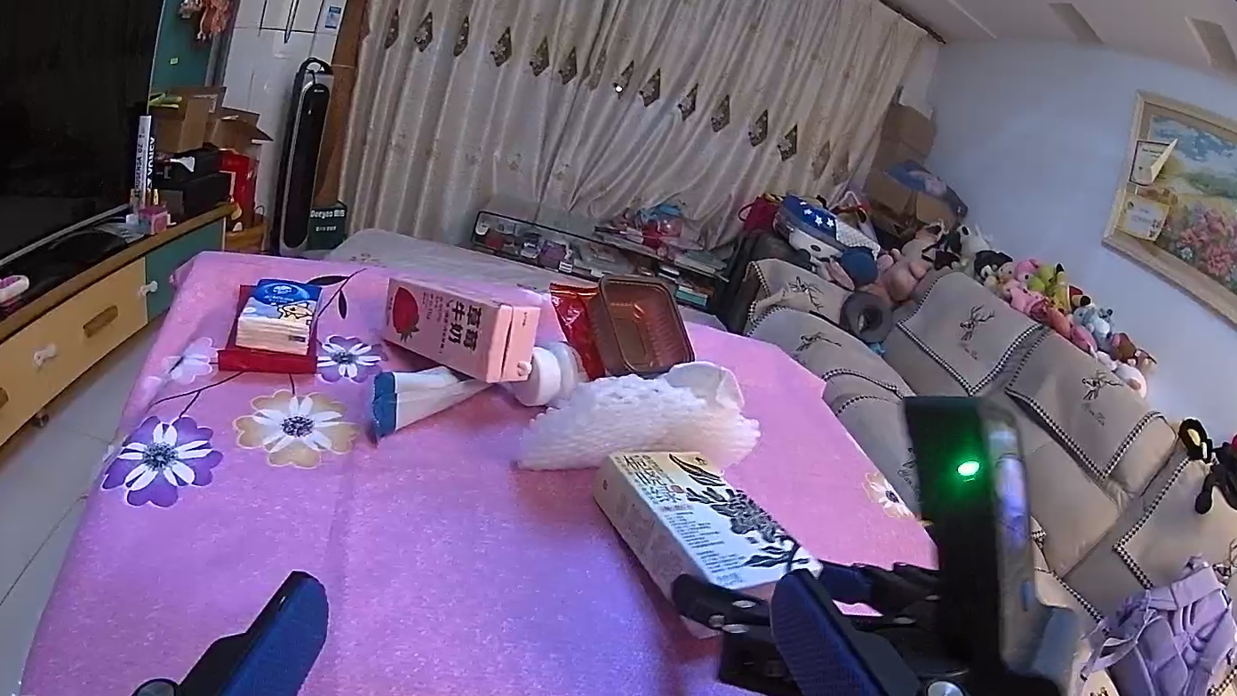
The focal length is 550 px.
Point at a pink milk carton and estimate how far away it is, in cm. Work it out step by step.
Pixel: (475, 334)
Opposite edges: (450, 367), (467, 292)
Apparent size = sqrt((467 - 450)^2 + (367 - 292)^2) = 77 px
Physical size ≈ 5.1 cm
Depth = focal length * physical size / apparent size = 550 * 5.1 / 77 = 36.4 cm
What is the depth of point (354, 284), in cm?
44.2
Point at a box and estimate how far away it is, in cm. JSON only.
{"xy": [673, 508], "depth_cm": 27.8}
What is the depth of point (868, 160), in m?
2.432
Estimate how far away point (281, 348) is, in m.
0.348
